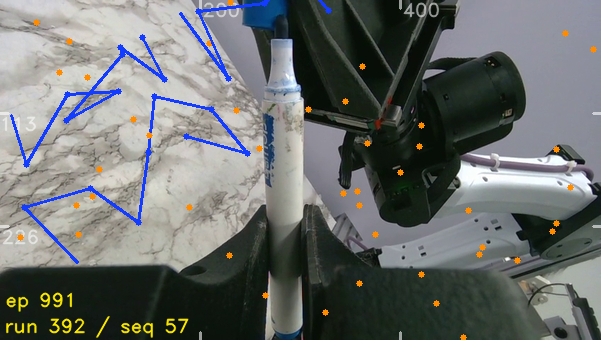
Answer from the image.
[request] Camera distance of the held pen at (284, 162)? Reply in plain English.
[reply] Looks like 11.3 cm.
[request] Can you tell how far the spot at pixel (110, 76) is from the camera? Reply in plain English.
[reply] It's about 42.4 cm away.
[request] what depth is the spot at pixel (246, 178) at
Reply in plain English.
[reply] That's 56.6 cm.
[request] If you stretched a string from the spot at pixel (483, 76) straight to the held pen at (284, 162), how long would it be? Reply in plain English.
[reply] My estimate is 18.7 cm.
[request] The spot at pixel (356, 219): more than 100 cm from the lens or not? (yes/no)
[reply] No
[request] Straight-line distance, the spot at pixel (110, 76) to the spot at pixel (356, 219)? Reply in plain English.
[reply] I get 62.3 cm.
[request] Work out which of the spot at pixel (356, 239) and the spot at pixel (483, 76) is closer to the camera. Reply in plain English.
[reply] The spot at pixel (483, 76).
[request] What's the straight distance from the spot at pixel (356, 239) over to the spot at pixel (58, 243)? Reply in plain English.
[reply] roughly 66.0 cm
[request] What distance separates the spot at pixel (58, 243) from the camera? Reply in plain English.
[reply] Approximately 27.9 cm.
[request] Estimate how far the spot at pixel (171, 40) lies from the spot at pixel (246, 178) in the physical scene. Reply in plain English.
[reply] Approximately 31.0 cm.
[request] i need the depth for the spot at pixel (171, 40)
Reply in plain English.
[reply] Around 59.1 cm.
